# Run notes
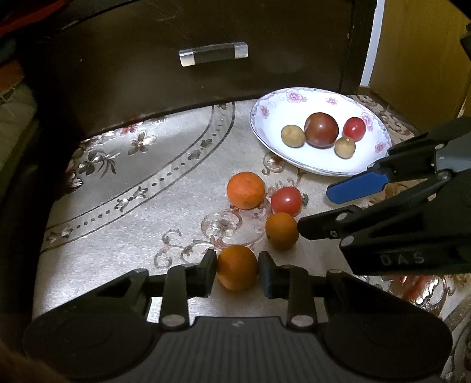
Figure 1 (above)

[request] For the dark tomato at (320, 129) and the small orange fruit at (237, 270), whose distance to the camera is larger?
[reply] The dark tomato.
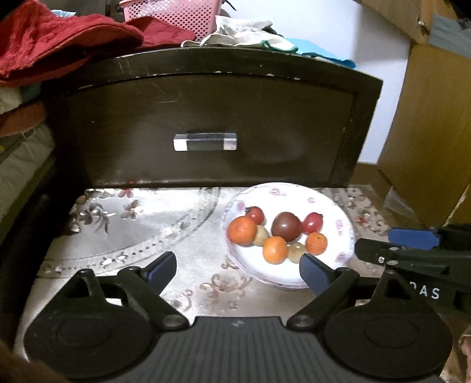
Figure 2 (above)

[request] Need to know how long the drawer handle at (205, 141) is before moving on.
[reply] 9.2 cm.
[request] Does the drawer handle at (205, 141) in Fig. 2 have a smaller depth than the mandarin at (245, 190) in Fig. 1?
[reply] No.
